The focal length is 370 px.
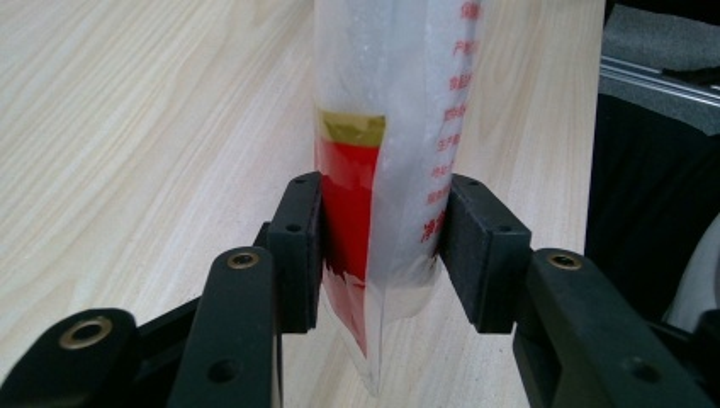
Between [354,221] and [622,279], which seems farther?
[622,279]

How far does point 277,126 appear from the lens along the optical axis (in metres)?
0.227

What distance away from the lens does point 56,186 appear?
205 millimetres

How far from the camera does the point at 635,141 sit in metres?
0.320

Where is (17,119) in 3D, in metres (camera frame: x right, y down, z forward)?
(-0.210, -0.052, 0.225)

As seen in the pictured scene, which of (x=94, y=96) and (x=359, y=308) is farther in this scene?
(x=94, y=96)

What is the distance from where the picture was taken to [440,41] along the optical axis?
0.233 feet

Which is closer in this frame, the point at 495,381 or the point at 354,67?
the point at 354,67

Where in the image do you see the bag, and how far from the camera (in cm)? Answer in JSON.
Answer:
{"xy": [399, 128], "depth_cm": 7.6}

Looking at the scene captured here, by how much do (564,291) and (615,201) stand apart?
291 mm

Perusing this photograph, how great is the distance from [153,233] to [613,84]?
4.394 feet

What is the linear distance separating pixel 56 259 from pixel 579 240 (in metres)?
0.271

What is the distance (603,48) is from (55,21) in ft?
4.622

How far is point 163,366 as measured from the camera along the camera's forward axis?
0.061 m

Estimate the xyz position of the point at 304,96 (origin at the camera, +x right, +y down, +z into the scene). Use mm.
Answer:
(-36, -70, 239)

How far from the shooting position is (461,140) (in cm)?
22.4

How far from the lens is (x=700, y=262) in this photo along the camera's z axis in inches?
9.14

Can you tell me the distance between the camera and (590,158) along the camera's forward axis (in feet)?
0.723
